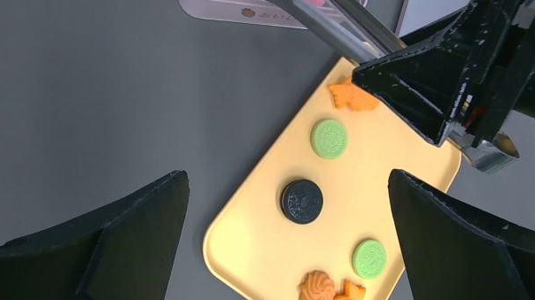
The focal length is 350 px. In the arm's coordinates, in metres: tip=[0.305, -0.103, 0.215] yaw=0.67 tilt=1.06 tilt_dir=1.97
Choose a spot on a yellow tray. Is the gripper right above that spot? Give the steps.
Yellow tray: at (261, 253)
Spot straight below the gripper: (201, 178)
Error right in the image ≈ 0.062 m
Error up in the image ≈ -0.075 m
Image right, in the arm's axes = (cos(yaw), sin(yaw)) = (cos(0.67), sin(0.67)) = (0.784, 0.621)
Image up, in the arm's axes = (-sin(yaw), cos(yaw)) = (-0.621, 0.784)
Move = error right · image right + error up · image up = 0.062 · (0.784, 0.621) + (-0.075) · (-0.621, 0.784) = (0.095, -0.020) m
Goal = tip + move = (0.305, -0.103) + (0.095, -0.020) = (0.400, -0.123) m
Length of the move = √(0.095² + (-0.020)²) = 0.097 m
Lined up (within 0.02 m)? 0.097 ≥ 0.02, so no
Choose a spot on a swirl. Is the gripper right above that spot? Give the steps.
Swirl: at (317, 288)
Spot straight below the gripper: (201, 178)
Error right in the image ≈ 0.119 m
Error up in the image ≈ -0.114 m
Image right, in the arm's axes = (cos(yaw), sin(yaw)) = (cos(0.67), sin(0.67)) = (0.784, 0.621)
Image up, in the arm's axes = (-sin(yaw), cos(yaw)) = (-0.621, 0.784)
Move = error right · image right + error up · image up = 0.119 · (0.784, 0.621) + (-0.114) · (-0.621, 0.784) = (0.164, -0.015) m
Goal = tip + move = (0.305, -0.103) + (0.164, -0.015) = (0.469, -0.118) m
Length of the move = √(0.164² + (-0.015)²) = 0.165 m
Lined up (within 0.02 m)? 0.165 ≥ 0.02, so no
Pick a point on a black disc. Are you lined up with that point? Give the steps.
Black disc: at (301, 199)
Spot straight below the gripper: (201, 178)
Error right in the image ≈ 0.099 m
Error up in the image ≈ -0.021 m
Image right, in the arm's axes = (cos(yaw), sin(yaw)) = (cos(0.67), sin(0.67)) = (0.784, 0.621)
Image up, in the arm's axes = (-sin(yaw), cos(yaw)) = (-0.621, 0.784)
Move = error right · image right + error up · image up = 0.099 · (0.784, 0.621) + (-0.021) · (-0.621, 0.784) = (0.091, 0.045) m
Goal = tip + move = (0.305, -0.103) + (0.091, 0.045) = (0.396, -0.058) m
Length of the move = √(0.091² + 0.045²) = 0.102 m
Lined up (within 0.02 m)? 0.102 ≥ 0.02, so no
